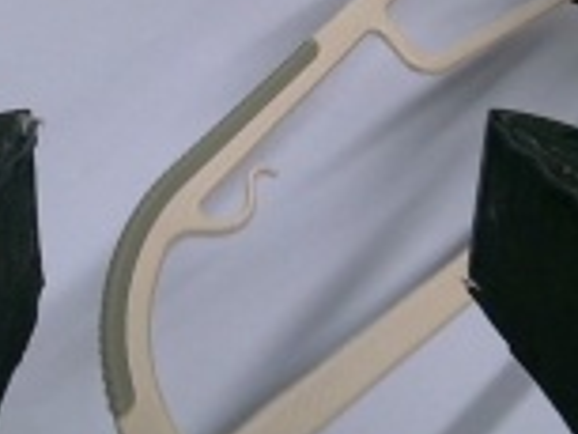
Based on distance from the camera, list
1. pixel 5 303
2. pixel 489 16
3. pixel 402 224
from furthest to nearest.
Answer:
pixel 489 16 > pixel 402 224 > pixel 5 303

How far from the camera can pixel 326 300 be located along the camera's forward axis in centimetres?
28.2

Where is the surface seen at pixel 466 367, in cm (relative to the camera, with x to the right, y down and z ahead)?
(5.6, 4.8, 27.4)

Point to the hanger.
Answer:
(311, 62)

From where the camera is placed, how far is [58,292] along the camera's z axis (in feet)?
0.885

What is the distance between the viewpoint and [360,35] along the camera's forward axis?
248mm

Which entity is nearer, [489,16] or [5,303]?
[5,303]

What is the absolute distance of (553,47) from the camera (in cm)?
37.0

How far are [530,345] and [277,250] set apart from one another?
0.642ft

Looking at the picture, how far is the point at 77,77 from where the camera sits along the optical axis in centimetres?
32.7

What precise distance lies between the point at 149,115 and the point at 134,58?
0.033 m

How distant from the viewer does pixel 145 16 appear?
0.352 meters

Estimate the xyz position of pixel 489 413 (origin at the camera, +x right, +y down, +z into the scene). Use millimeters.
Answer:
(61, 61, 265)

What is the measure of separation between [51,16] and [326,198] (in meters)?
0.147

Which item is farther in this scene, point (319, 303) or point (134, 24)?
point (134, 24)

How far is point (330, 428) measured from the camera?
0.256 metres

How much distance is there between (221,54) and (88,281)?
12.0 cm

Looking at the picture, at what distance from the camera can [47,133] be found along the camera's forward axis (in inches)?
12.15
